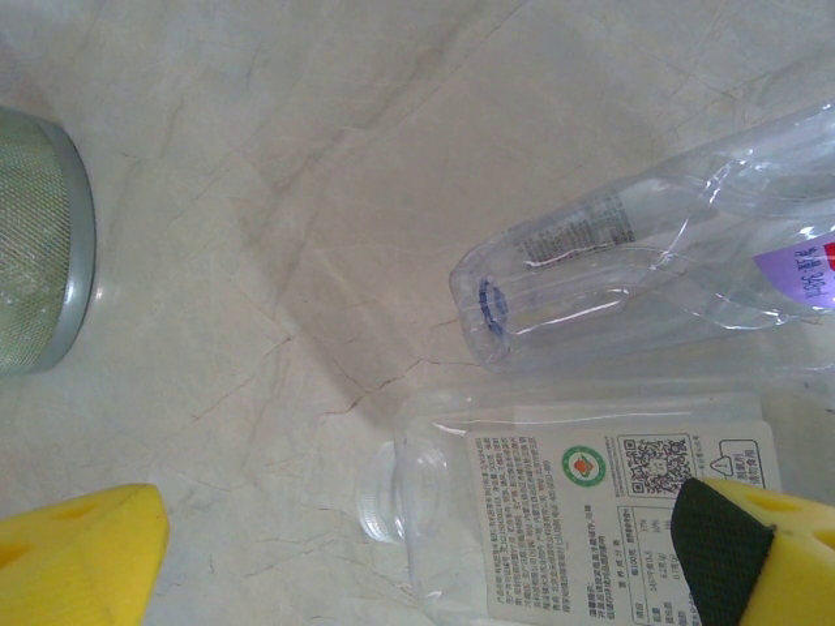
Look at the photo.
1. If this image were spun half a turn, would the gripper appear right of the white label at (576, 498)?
yes
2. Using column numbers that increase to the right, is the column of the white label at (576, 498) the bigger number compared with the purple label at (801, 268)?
no
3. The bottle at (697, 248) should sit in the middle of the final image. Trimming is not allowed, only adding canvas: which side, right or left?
right
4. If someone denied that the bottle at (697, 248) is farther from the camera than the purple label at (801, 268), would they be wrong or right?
wrong
